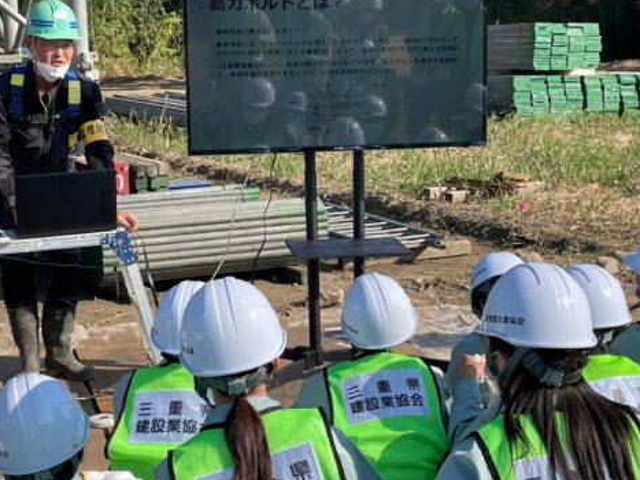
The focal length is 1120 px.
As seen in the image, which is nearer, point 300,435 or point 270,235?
point 300,435

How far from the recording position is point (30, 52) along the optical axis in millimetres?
6557

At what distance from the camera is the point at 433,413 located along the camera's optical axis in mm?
3694

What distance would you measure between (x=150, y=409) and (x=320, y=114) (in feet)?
11.8

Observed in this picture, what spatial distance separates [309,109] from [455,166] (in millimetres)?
6867

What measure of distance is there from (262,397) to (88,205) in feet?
10.6

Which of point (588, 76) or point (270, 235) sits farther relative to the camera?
point (588, 76)

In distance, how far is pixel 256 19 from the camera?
23.1ft

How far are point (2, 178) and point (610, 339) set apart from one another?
3647mm

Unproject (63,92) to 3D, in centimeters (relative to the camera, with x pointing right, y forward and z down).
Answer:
(-151, 659, -87)

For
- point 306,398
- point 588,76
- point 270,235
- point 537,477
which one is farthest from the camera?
point 588,76

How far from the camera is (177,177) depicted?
15.4 m

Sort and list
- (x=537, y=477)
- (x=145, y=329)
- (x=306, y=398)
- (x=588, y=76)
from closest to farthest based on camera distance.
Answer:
(x=537, y=477) < (x=306, y=398) < (x=145, y=329) < (x=588, y=76)

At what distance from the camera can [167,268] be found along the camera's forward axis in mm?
9187

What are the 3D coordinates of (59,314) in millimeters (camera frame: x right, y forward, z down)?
(-1609, 6921, 462)

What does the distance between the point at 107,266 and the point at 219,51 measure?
8.09 feet

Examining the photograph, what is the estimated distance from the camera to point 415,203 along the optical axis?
12452 mm

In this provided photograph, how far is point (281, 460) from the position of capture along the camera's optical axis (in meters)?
2.77

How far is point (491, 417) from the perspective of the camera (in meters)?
3.21

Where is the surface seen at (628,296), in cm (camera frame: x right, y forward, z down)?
(246, 899, 45)

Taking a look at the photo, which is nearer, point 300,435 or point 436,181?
point 300,435

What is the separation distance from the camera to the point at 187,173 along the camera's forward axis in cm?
1577

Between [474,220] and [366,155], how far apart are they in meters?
4.30
